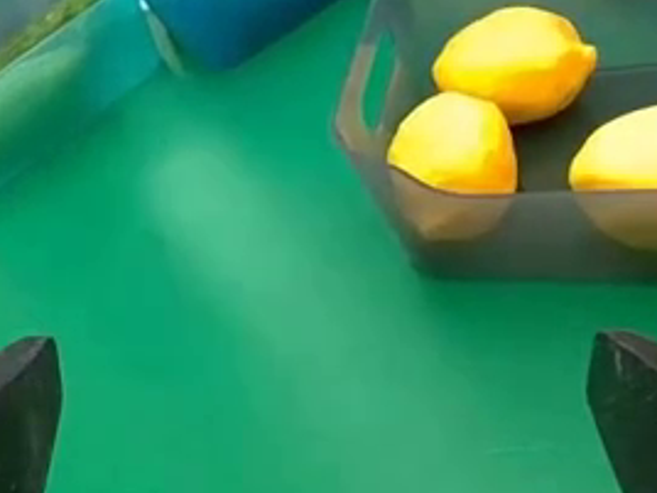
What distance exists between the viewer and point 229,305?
386 mm

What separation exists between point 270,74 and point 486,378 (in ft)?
0.847

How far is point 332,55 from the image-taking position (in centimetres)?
48.8

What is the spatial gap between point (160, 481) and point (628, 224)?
21.0 centimetres

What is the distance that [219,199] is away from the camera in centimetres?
43.9

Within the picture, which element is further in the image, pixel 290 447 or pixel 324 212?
pixel 324 212

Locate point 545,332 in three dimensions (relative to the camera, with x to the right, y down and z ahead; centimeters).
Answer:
(8.3, 3.3, 32.3)

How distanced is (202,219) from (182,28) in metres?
0.135

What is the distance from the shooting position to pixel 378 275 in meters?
0.369

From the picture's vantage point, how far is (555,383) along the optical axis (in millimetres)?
308

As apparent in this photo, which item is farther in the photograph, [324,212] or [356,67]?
[324,212]

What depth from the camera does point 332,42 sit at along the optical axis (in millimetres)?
498

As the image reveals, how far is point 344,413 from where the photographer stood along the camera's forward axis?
0.328 meters

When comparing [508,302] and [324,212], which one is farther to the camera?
[324,212]

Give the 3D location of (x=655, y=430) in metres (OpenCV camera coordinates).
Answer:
(0.037, 0.021, 0.095)

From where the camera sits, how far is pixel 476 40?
1.218ft

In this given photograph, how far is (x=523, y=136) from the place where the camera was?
385mm

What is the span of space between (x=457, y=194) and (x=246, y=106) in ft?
0.710

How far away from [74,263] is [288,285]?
0.139 metres

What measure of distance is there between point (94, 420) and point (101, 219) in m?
0.139

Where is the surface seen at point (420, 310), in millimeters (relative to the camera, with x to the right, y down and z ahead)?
(38, 27, 349)
